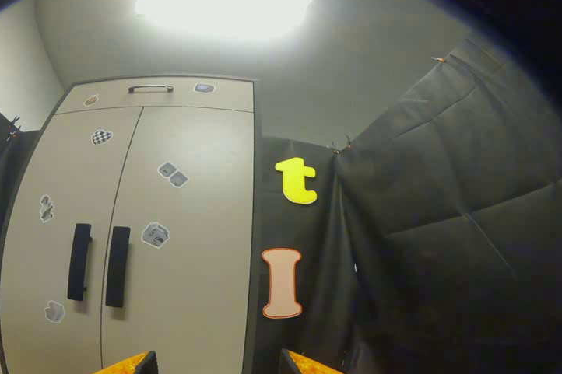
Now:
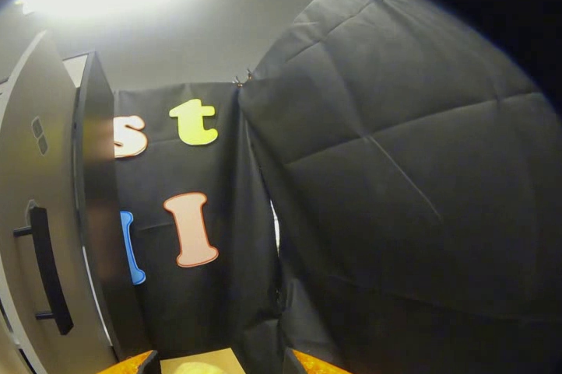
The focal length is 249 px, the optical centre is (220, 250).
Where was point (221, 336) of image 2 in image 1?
out of view
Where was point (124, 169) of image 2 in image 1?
hidden
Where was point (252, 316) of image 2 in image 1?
hidden
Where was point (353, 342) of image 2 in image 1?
out of view
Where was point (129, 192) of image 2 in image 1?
hidden
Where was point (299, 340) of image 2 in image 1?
out of view
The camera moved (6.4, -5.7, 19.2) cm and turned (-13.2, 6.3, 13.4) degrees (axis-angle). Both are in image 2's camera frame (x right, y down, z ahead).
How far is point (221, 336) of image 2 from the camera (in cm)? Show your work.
Same point in image 1: out of view, so can't triangulate
Estimated depth ≈ 93.3 cm
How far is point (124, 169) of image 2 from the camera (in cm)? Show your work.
Same point in image 1: hidden, so can't triangulate
Estimated depth ≈ 83.3 cm
